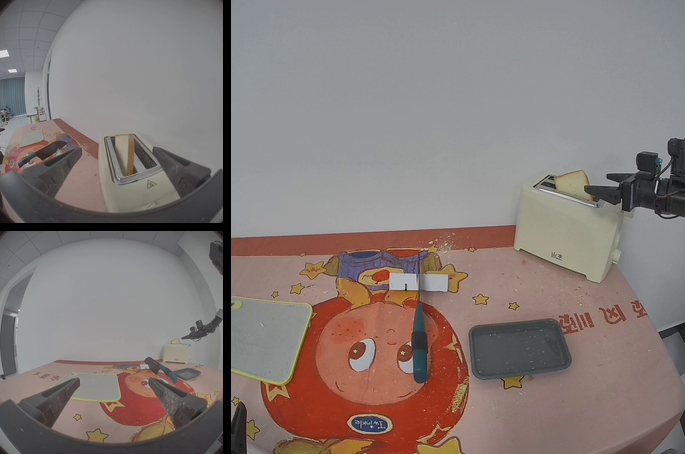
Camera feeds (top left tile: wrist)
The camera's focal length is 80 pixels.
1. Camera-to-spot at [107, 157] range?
Approx. 144 millimetres
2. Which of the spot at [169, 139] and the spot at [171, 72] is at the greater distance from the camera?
The spot at [169, 139]
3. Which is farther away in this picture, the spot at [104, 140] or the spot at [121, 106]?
The spot at [121, 106]
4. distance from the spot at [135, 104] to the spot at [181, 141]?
Approx. 202 millimetres
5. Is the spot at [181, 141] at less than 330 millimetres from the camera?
Yes
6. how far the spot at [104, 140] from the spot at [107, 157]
Approx. 70 millimetres
